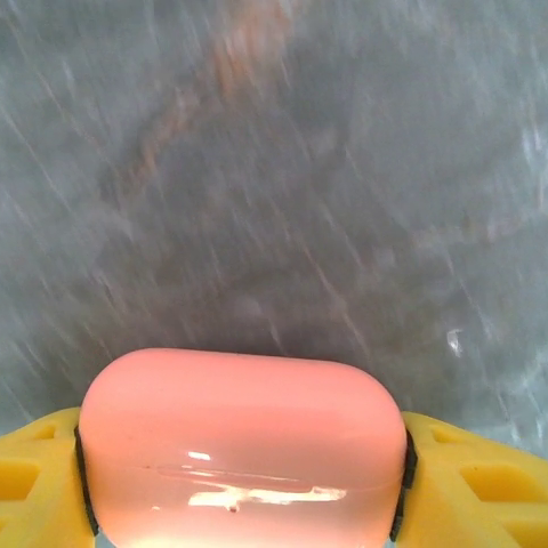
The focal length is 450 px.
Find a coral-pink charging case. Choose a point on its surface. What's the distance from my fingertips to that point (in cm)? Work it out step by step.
Where the fingertips would meet: at (251, 438), depth ≈ 9.3 cm
Coral-pink charging case: at (214, 450), depth ≈ 7.1 cm
Ahead = object depth - fingertip depth = 7.1 - 9.3 = -2.2 cm
Right of the fingertips ≈ -0.6 cm
Down from the fingertips ≈ -0.6 cm
Distance = √(ahead² + right² + down²) = √((-2.2)² + (-0.6)² + (-0.6)²) = 2.4 cm
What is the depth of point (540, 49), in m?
0.072
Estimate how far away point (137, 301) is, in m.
0.089
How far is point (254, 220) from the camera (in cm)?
8.3
